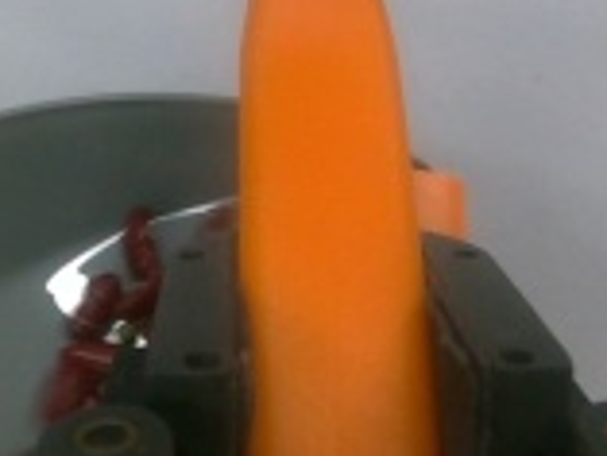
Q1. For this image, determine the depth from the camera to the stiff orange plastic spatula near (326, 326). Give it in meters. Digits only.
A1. 0.091

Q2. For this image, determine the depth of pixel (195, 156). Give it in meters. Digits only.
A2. 0.185

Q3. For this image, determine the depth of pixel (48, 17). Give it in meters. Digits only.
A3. 0.219

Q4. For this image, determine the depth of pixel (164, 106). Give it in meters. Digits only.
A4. 0.177

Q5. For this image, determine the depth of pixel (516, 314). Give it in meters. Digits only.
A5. 0.086

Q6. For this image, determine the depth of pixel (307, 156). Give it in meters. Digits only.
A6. 0.106

